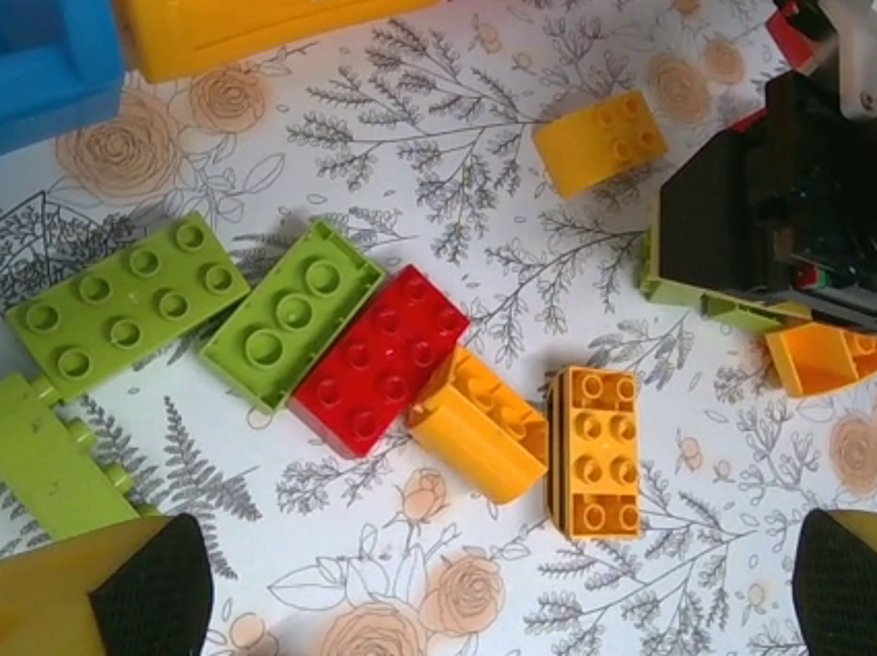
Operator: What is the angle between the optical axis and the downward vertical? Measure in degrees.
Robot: 26
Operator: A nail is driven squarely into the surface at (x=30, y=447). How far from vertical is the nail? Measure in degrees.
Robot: 1
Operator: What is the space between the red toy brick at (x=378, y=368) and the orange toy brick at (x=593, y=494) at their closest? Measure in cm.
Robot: 4.5
